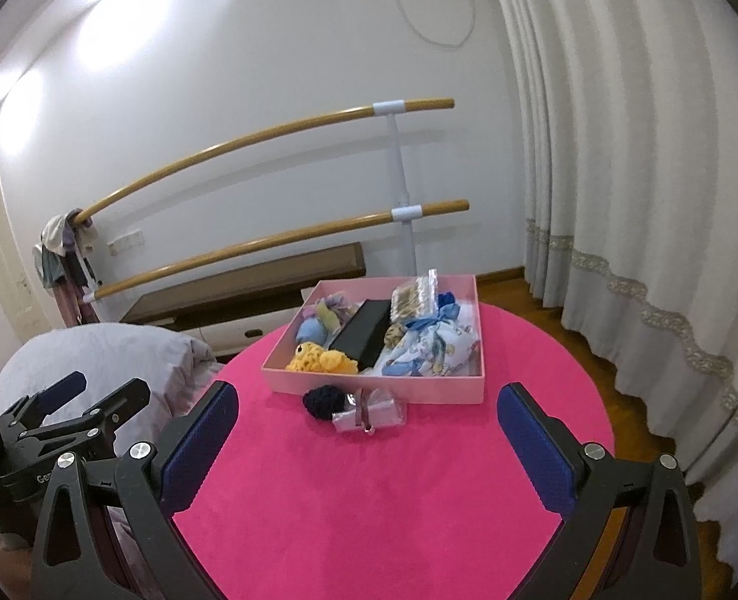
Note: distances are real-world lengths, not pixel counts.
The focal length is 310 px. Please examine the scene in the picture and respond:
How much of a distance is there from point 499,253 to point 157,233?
213.8cm

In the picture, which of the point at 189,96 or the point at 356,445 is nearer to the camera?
the point at 356,445

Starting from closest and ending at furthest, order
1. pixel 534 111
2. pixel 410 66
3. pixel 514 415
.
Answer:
1. pixel 514 415
2. pixel 534 111
3. pixel 410 66

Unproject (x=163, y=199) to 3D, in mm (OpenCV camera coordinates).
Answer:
(-1197, -583, 1453)

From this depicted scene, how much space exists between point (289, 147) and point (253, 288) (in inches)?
28.99

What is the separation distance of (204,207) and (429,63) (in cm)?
144.4

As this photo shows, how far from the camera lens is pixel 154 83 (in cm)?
106.5

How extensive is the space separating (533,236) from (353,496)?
5.586 feet

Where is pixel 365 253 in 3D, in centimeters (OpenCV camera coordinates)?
(-1.7, -26.5, 176.1)

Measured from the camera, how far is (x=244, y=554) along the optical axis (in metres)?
0.217

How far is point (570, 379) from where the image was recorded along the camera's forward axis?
13.22 inches

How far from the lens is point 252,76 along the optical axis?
1171 mm

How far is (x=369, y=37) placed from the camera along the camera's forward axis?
44.63 inches

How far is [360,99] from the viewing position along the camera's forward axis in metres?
1.312

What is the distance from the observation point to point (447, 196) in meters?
1.629

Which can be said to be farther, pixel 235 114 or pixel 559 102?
pixel 235 114

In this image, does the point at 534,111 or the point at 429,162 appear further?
the point at 429,162

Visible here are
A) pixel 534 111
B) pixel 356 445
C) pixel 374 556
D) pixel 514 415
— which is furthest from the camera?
pixel 534 111

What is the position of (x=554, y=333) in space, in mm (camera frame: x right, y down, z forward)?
(967, 177, 1407)

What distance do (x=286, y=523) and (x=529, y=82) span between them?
169.2cm

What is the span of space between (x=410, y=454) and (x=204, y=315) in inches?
60.07

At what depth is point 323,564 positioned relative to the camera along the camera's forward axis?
20.8 cm

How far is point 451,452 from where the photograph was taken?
0.973ft
